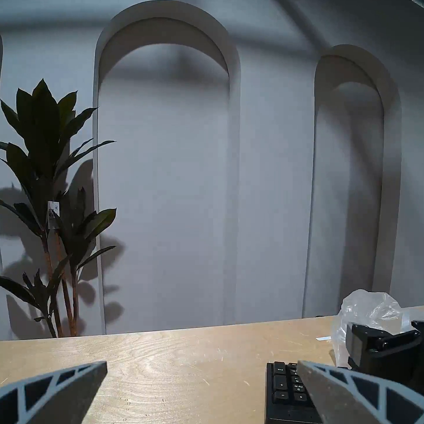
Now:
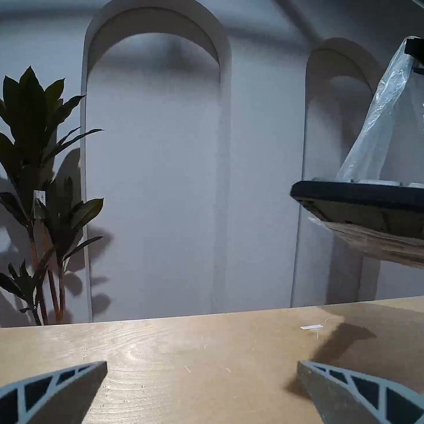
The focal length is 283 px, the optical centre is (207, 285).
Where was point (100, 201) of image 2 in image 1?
[113, 211]
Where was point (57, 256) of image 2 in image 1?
[71, 266]
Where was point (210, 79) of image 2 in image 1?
[219, 89]
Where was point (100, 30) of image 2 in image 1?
[110, 42]
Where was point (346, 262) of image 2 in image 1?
[357, 269]
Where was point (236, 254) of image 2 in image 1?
[247, 262]
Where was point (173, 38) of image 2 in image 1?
[182, 48]
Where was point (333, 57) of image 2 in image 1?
[341, 63]
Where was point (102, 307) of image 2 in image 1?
[114, 316]
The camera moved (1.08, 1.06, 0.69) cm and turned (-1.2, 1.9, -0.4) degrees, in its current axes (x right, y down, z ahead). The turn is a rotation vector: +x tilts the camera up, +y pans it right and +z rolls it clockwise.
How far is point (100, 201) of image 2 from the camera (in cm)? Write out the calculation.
Match in image 1: (113, 211)
Lens distortion: small
Corrected for the turn = (113, 211) rotated by (1.2, -1.9, 0.4) degrees = (102, 203)
Parallax in x = 102 − 100 = 2 px, too small to triangulate
Estimated depth ≈ 136.0 cm
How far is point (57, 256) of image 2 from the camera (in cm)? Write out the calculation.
Match in image 1: (71, 266)
Lens distortion: small
Corrected for the turn = (71, 266) rotated by (1.2, -1.9, 0.4) degrees = (59, 259)
Parallax in y = 259 − 256 = 3 px, too small to triangulate
Estimated depth ≈ 137.1 cm
